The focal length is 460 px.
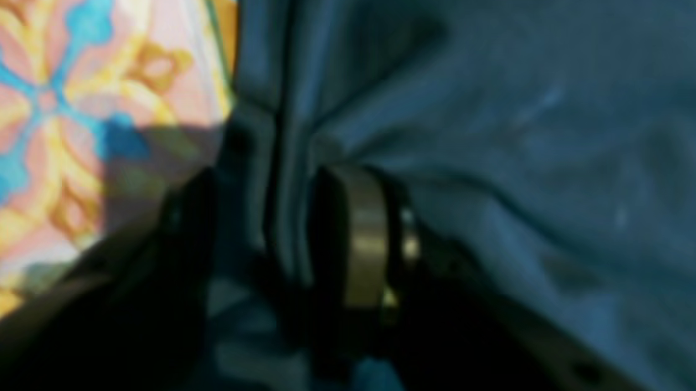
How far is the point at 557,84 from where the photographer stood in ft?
0.39

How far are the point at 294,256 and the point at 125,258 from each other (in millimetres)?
41

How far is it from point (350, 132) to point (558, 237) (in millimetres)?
56

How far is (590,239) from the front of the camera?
0.385 ft

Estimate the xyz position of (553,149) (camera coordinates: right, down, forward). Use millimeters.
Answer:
(48, -11, 118)

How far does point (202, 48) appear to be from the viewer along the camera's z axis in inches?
4.54

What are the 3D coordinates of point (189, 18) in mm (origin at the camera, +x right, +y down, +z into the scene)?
(-41, -46, 115)

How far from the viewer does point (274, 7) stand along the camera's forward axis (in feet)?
0.37

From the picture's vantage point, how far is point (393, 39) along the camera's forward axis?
0.12m

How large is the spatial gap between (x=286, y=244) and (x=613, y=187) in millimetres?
79

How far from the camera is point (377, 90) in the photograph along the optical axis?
113 millimetres

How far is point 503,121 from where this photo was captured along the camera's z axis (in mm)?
118

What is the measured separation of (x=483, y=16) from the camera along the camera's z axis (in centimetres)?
11.7

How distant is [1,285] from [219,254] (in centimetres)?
6.2

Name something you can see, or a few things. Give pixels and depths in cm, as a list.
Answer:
- t-shirt [537, 128]: 11.8 cm
